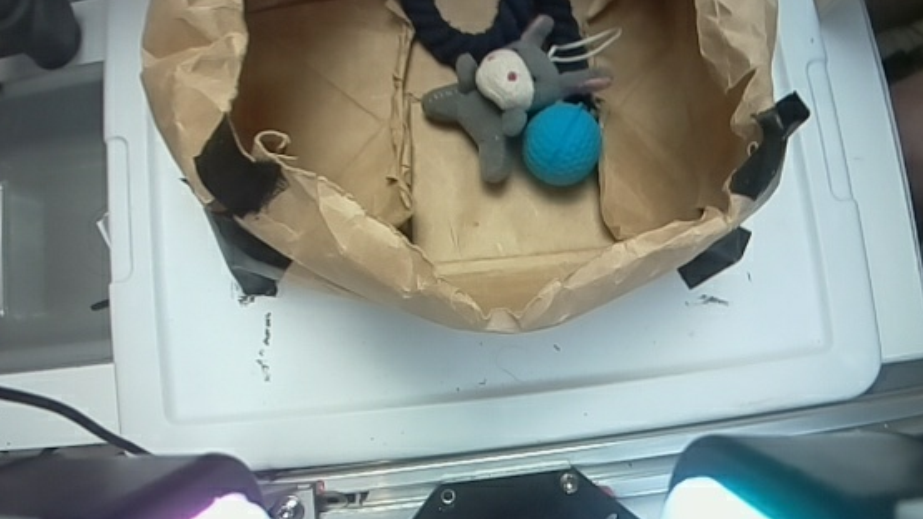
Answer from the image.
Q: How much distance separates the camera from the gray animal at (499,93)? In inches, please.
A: 10in
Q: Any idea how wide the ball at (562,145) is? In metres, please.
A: 0.04m
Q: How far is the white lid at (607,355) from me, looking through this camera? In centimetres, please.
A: 29cm
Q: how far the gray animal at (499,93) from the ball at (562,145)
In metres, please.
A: 0.04m
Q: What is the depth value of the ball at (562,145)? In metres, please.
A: 0.26m
